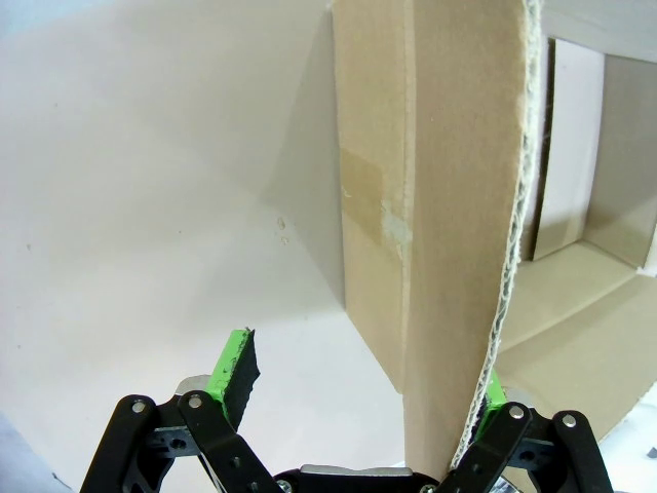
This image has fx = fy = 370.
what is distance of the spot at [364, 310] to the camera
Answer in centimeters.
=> Roughly 26.7 cm.
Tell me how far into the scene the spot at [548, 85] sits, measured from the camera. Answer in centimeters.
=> Roughly 29.5 cm.
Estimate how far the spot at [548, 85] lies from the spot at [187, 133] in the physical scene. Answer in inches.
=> Roughly 12.9 in.
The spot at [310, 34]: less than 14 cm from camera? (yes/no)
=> No.
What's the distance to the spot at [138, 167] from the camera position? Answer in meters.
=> Roughly 0.219 m.
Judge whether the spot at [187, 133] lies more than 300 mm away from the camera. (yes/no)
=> No.
